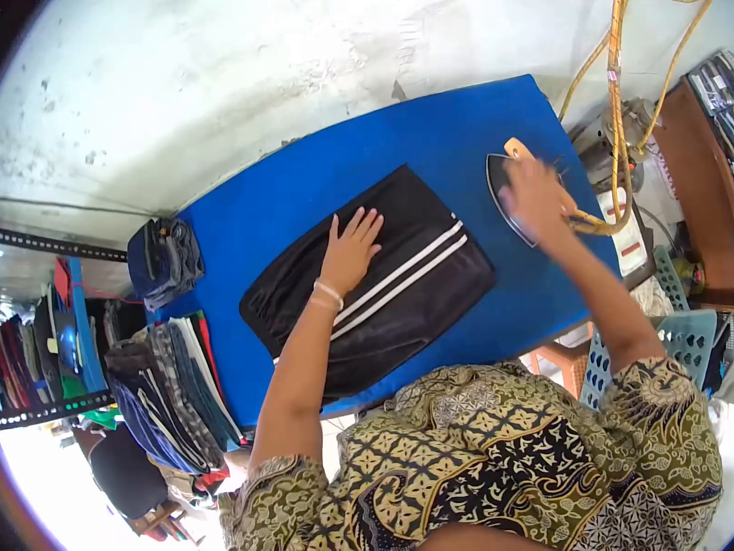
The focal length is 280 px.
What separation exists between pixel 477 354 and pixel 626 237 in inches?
19.61

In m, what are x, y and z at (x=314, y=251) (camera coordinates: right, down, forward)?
(-0.101, -0.045, 0.534)

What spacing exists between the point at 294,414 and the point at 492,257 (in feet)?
1.426

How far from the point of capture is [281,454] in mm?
234

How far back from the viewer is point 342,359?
20.45 inches

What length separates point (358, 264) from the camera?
475mm

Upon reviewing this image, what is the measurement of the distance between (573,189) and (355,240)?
1.520 feet

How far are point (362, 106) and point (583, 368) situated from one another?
1.031 meters

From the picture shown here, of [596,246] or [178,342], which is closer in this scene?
[596,246]

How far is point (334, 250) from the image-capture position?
0.490 m

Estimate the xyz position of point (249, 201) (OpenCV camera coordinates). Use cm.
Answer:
(-26.9, -16.2, 58.6)

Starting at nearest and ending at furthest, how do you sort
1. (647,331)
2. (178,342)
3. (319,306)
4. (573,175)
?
(647,331) < (319,306) < (573,175) < (178,342)

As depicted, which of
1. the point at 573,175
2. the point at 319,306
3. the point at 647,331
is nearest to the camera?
the point at 647,331

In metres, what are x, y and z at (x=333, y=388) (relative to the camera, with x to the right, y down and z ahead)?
(-0.067, 0.215, 0.507)

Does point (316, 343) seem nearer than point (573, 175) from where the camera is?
Yes

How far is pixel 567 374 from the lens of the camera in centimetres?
74.3

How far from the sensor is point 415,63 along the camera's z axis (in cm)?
40.9

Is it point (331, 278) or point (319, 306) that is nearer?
point (319, 306)

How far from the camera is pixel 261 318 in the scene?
0.541 m

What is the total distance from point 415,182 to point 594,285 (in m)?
0.378

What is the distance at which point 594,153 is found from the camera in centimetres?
82.0

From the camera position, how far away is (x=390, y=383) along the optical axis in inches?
21.24

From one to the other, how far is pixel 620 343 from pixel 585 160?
1029 millimetres
